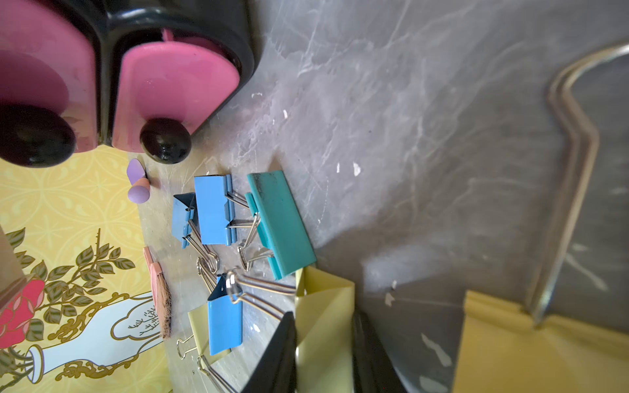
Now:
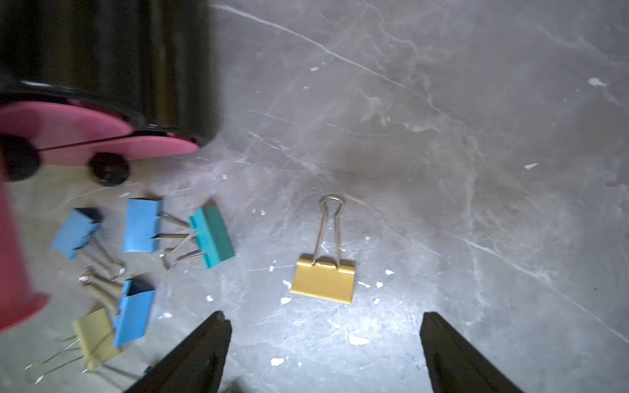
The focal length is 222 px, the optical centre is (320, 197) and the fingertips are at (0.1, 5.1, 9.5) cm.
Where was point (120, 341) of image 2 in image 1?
[214, 350]
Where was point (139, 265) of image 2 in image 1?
[228, 258]
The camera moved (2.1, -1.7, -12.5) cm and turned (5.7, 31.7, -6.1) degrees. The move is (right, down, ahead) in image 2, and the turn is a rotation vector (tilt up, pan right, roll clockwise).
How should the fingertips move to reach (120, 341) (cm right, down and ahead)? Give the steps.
In image 1: (214, 350)
Lens distortion: small
With the camera's turn undone = (214, 350) rotated by (-5.7, -31.7, 6.1) degrees = (-105, 494)
Disparity in x = -105 - 120 = -225 px
Pixels from centre = -105 - 320 = -425 px
Depth = (focal length · move right - pixels from centre · move ahead) / disparity = (222 · 2.1 - (-425) · (-12.5)) / (-225) = (466.2 - 5312.5) / (-225) = -4846.3 / (-225) = 21.5 cm
Right of the camera ≈ -19.5 cm
Down from the camera ≈ 13.0 cm
From the fingertips = (right, down, depth) - fingertips = (-19.5, 13.0, 21.5) - (0.1, 5.1, 9.5) = (-19.6, 7.9, 12.0) cm
Would the fingertips close on that exact spot? no
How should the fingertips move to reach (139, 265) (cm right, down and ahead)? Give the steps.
In image 1: (228, 258)
Lens distortion: small
With the camera's turn undone = (228, 258) rotated by (-5.7, -31.7, 6.1) degrees = (-14, 303)
Disparity in x = -14 - 139 = -153 px
Pixels from centre = -14 - 320 = -334 px
Depth = (focal length · move right - pixels from centre · move ahead) / disparity = (222 · 2.1 - (-334) · (-12.5)) / (-153) = (466.2 - 4175) / (-153) = -3708.8 / (-153) = 24.2 cm
Right of the camera ≈ -19.9 cm
Down from the camera ≈ 7.0 cm
From the fingertips = (right, down, depth) - fingertips = (-19.9, 7.0, 24.2) - (0.1, 5.1, 9.5) = (-20.0, 1.9, 14.7) cm
Would the fingertips close on that exact spot? no
